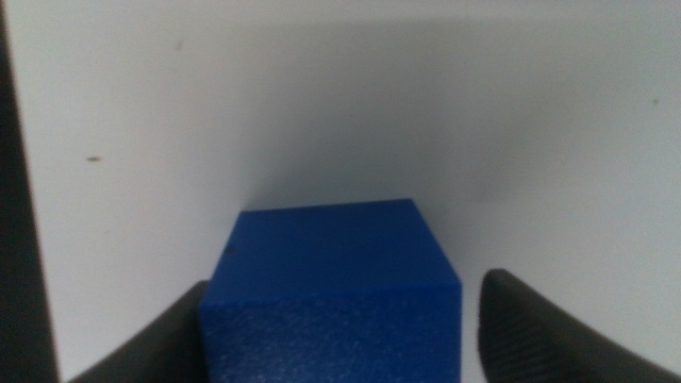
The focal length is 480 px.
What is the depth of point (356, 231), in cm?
11.1
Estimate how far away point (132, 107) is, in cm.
12.8
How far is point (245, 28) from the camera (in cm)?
12.5
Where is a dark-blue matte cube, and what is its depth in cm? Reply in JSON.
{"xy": [330, 307], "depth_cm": 8.4}
